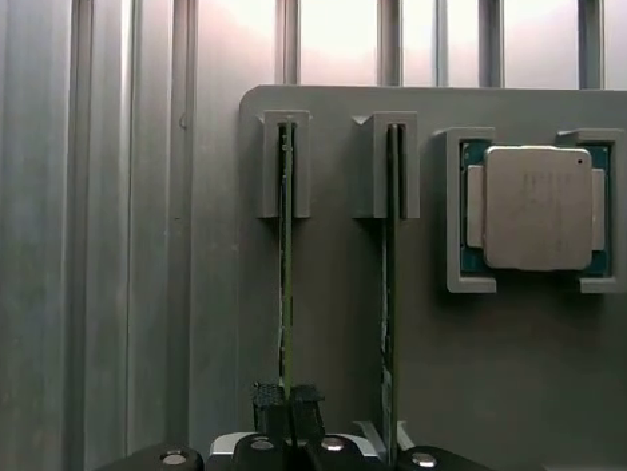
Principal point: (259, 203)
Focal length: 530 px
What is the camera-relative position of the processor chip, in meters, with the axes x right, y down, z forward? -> [0.096, 0.002, 0.181]
